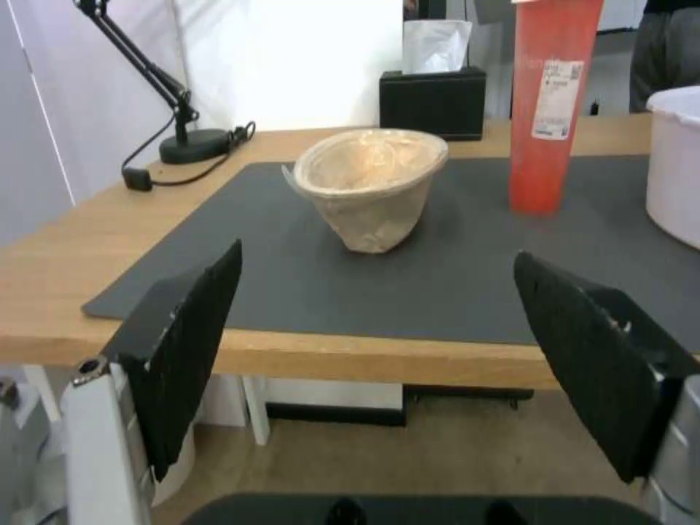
| the white label near column 556, row 99 width estimate (inches) | 1.5 |
